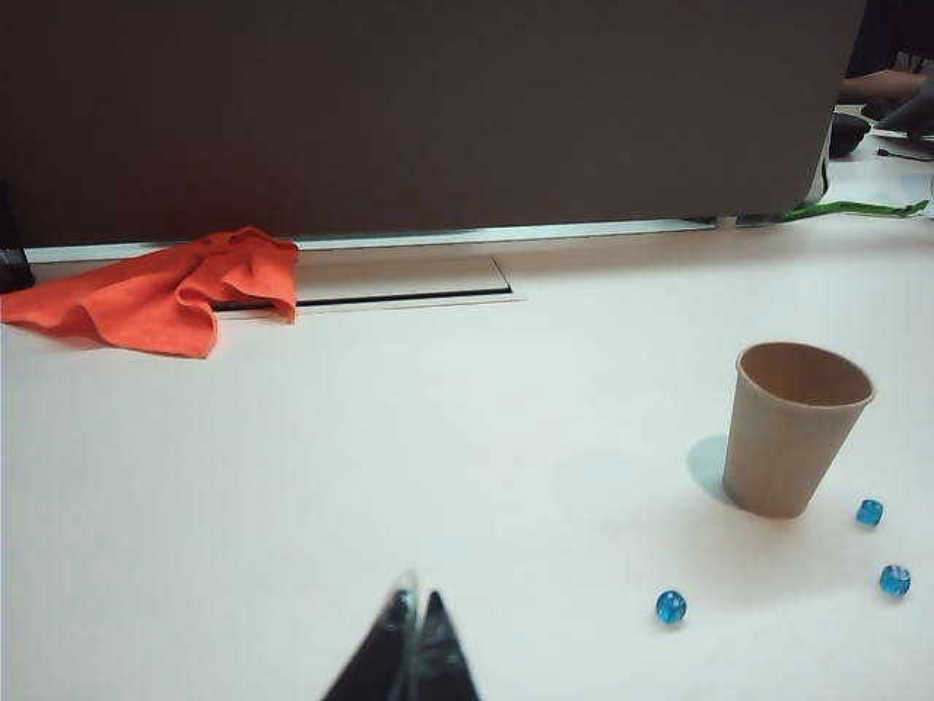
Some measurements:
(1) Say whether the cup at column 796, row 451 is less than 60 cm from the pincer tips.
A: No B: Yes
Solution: B
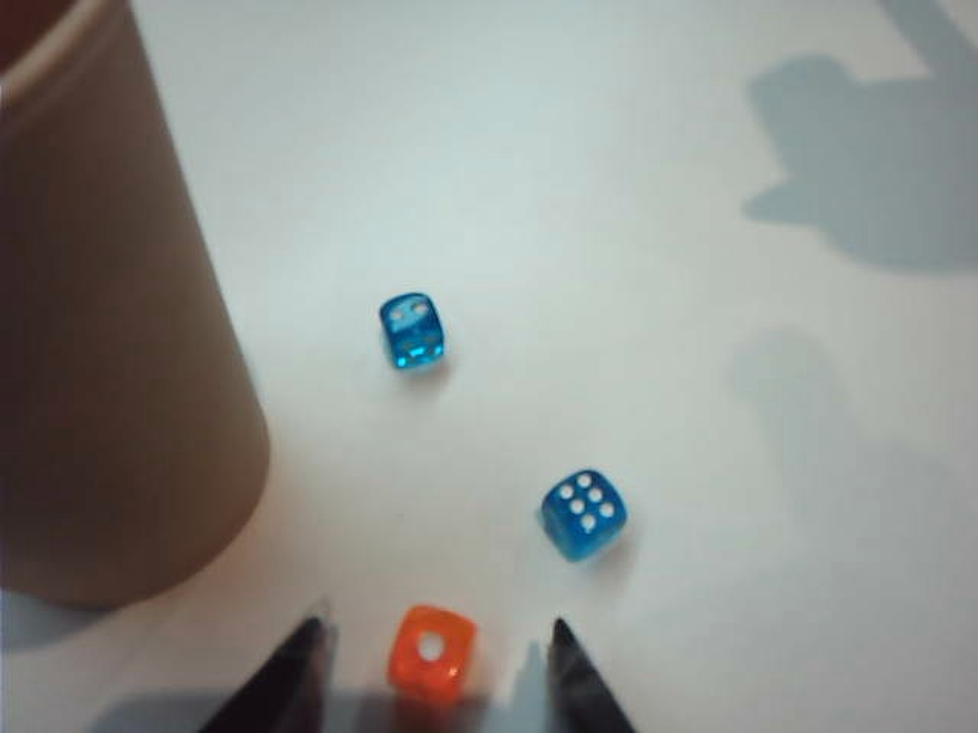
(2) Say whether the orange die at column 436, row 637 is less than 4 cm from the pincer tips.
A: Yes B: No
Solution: A
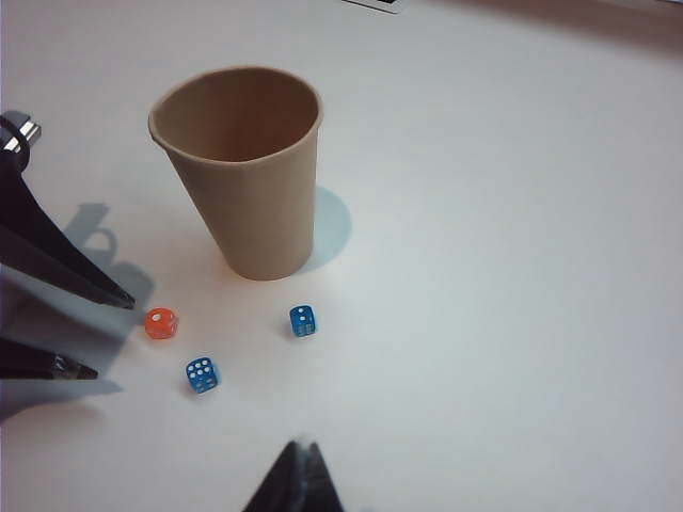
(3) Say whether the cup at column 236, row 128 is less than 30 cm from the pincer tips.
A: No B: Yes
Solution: B
